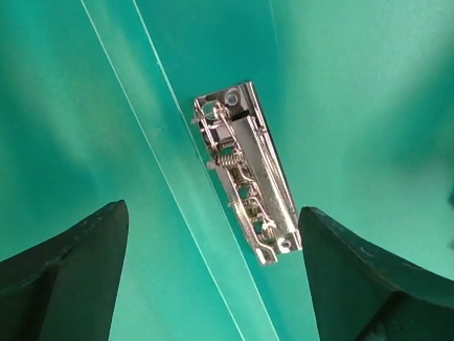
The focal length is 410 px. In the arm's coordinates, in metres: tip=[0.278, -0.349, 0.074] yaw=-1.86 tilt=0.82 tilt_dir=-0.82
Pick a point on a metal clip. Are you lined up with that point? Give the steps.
Metal clip: at (230, 118)
Going straight down, the gripper lands at: (163, 183)
Error right in the image ~ 0.031 m
Error up in the image ~ 0.031 m
Image right, in the arm's axes = (cos(yaw), sin(yaw)) = (cos(-1.86), sin(-1.86)) = (-0.285, -0.958)
Image up, in the arm's axes = (-sin(yaw), cos(yaw)) = (0.958, -0.285)
Move = error right * image right + error up * image up = 0.031 * (-0.285, -0.958) + 0.031 * (0.958, -0.285) = (0.021, -0.039) m
New position = tip + move = (0.278, -0.349) + (0.021, -0.039) = (0.299, -0.388) m
Distance to move = sqrt(0.021**2 + (-0.039)**2) = 0.044 m
Lined up (within 0.02 m)? 0.044 >= 0.02, so no
